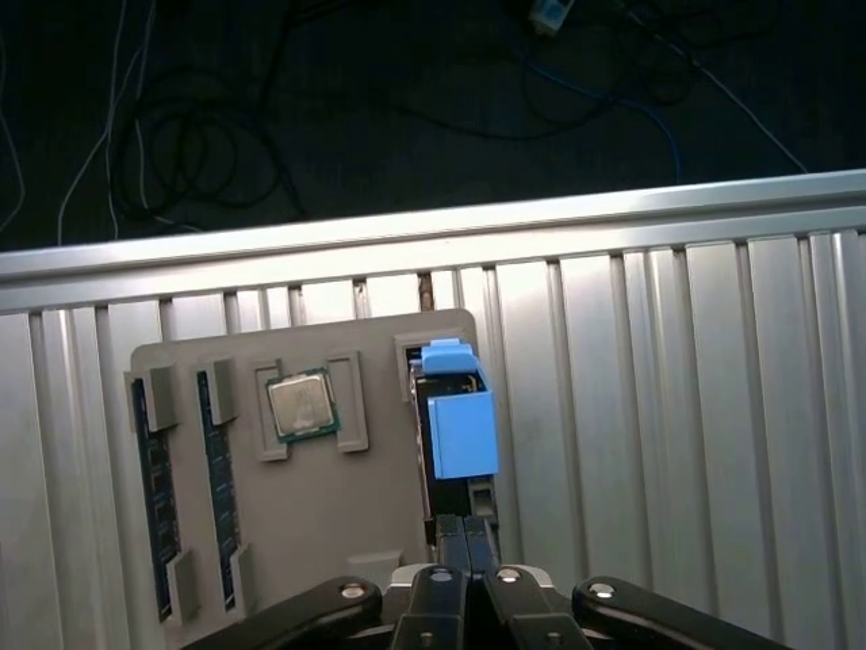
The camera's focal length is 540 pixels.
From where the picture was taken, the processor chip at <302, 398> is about 0.307 m away.
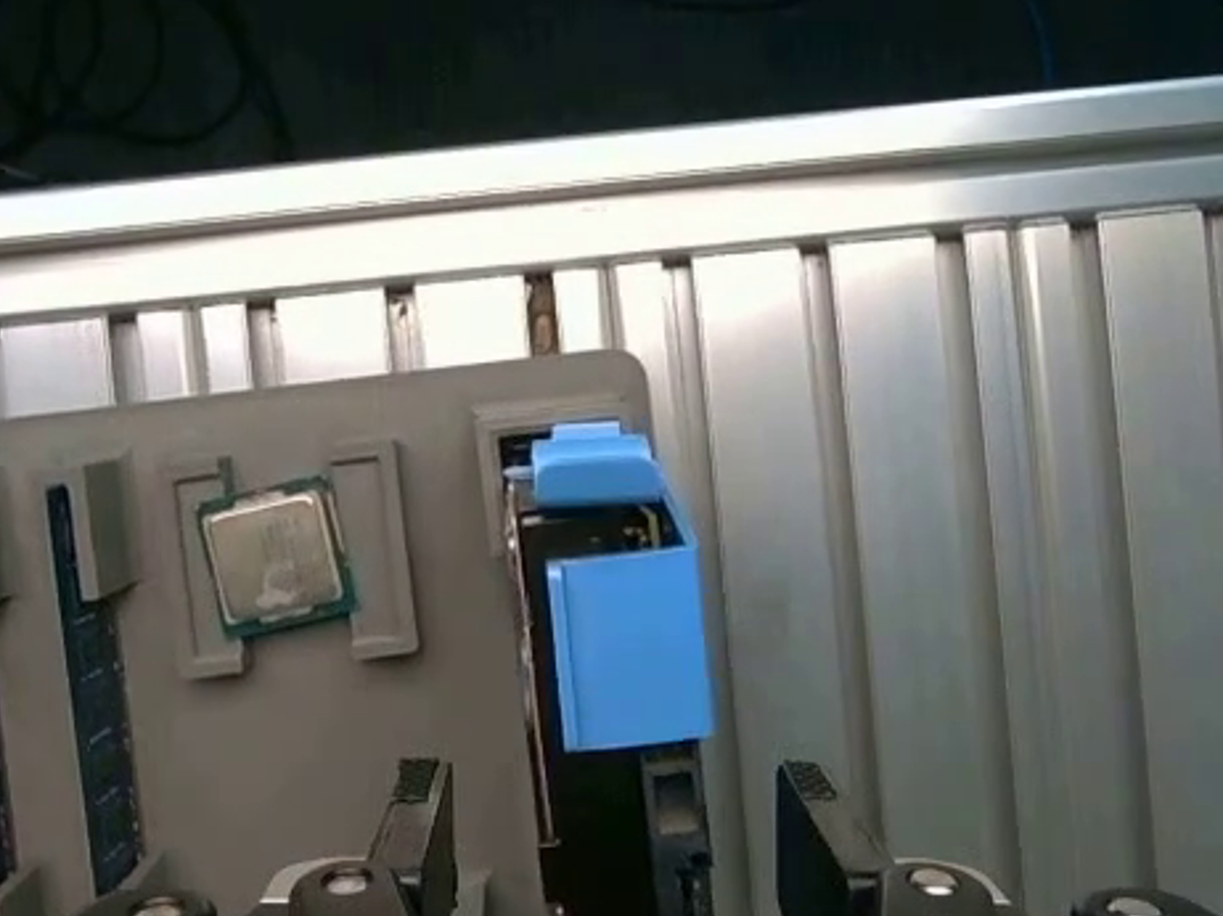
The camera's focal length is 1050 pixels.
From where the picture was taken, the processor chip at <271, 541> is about 0.278 m away.
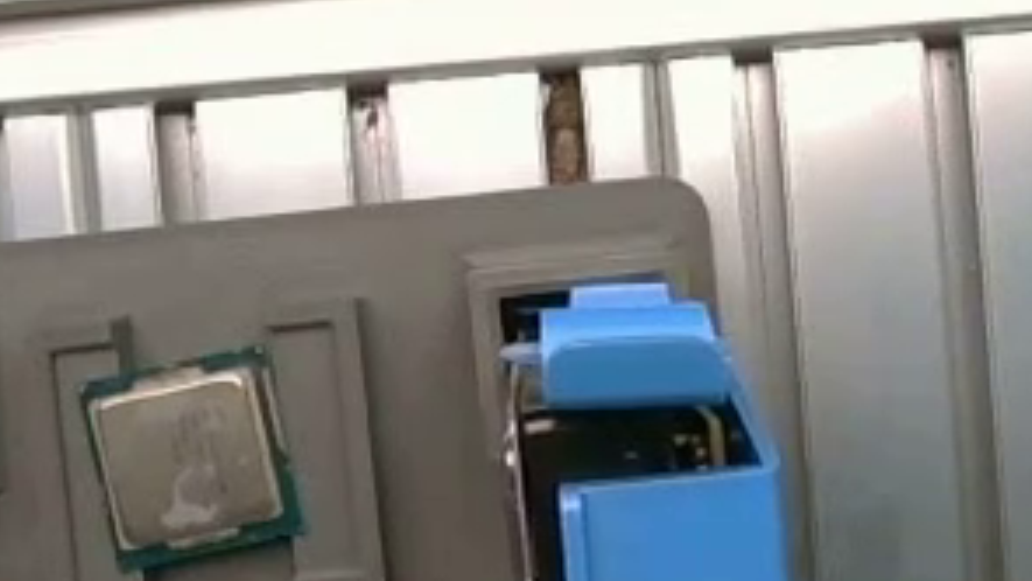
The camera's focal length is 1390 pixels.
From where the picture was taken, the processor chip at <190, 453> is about 0.265 m away.
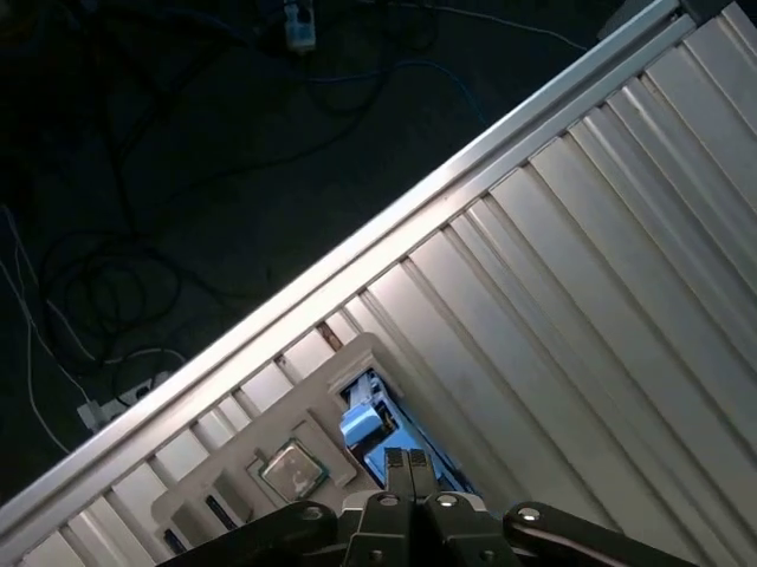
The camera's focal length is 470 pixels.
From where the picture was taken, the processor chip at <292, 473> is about 0.326 m away.
